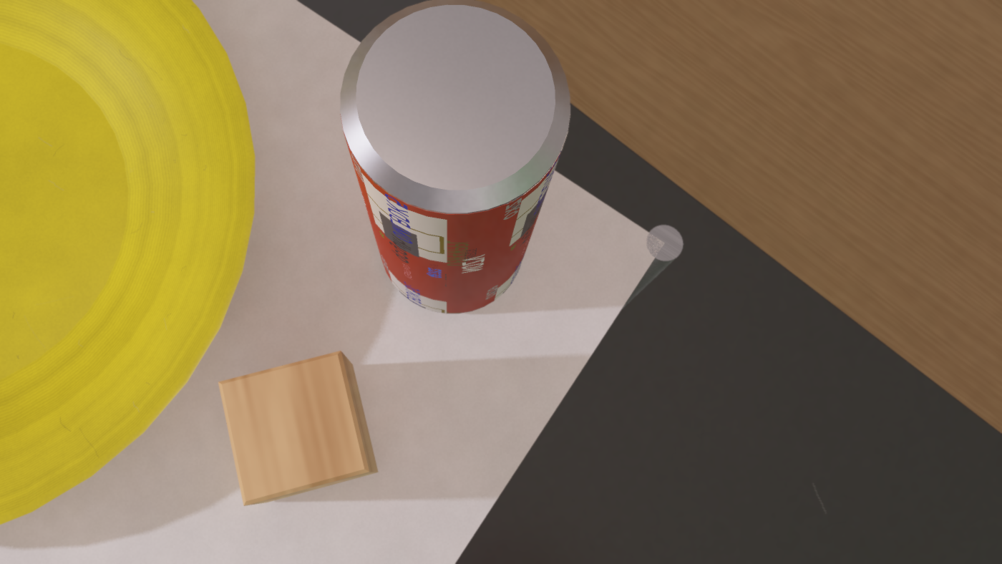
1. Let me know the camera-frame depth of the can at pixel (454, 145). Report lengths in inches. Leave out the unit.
7.7
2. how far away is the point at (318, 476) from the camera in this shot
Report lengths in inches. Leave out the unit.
10.7
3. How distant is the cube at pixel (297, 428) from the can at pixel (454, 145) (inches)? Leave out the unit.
4.7
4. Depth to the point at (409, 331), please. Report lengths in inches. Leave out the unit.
12.7
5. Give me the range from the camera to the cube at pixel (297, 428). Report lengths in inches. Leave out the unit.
10.8
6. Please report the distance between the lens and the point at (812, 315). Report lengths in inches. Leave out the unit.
21.8
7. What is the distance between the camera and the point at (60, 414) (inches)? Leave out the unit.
11.6
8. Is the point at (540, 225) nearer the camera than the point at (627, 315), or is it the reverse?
point at (540, 225)
